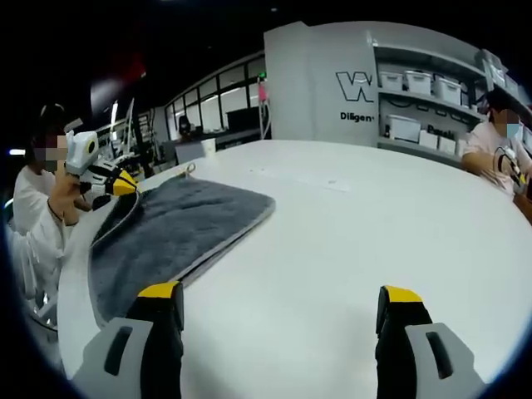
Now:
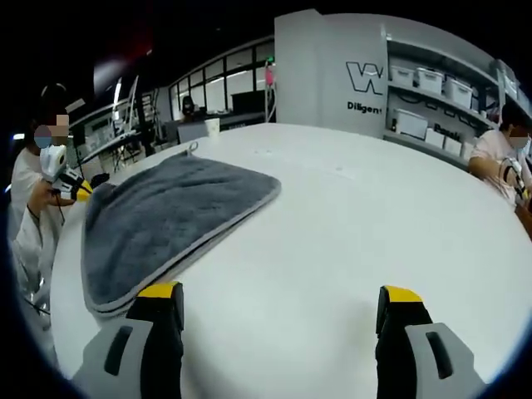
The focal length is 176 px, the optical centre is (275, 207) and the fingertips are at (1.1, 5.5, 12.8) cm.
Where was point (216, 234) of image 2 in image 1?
[215, 252]
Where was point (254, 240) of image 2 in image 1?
[251, 257]
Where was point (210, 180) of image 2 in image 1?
[208, 201]
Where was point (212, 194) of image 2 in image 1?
[210, 215]
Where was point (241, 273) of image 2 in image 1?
[240, 287]
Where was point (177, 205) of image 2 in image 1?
[178, 226]
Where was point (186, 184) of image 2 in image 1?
[185, 206]
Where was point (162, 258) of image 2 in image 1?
[166, 275]
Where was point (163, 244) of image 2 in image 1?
[166, 264]
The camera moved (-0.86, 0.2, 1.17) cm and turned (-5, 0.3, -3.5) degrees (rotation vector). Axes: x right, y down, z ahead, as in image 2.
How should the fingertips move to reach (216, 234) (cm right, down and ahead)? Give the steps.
Match in image 1: (215, 252)
Lens distortion: small
With the camera's turn undone = (215, 252) rotated by (5, -0.3, 3.5) degrees = (213, 232)
Disparity in x = 213 - 216 = -3 px, too small to triangulate
Depth ≈ 18.5 cm
Right of the camera ≈ -6.6 cm
Down from the camera ≈ 2.9 cm
From the fingertips = (right, down, depth) - fingertips = (-6.6, 2.9, 18.5) - (1.1, 5.5, 12.8) = (-7.7, -2.6, 5.7) cm
If I closed now, would that point be between the fingertips? no
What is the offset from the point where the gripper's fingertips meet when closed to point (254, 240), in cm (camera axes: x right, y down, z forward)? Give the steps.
Match in image 1: (251, 257)
Lens distortion: small
With the camera's turn undone = (251, 257) rotated by (5, -0.3, 3.5) degrees = (248, 239)
Disparity in x = 248 - 254 = -6 px, too small to triangulate
Depth ≈ 18.3 cm
Right of the camera = (x - centre x) × depth / focal length = (254 - 275) × 18.3 / 176 = -2.2 cm
Down from the camera = (y - centre y) × depth / focal length = (240 - 207) × 18.3 / 176 = 3.4 cm
From the fingertips = (right, down, depth) - fingertips = (-2.2, 3.4, 18.3) - (1.1, 5.5, 12.8) = (-3.3, -2.1, 5.5) cm
If I closed now, would that point be between the fingertips? no
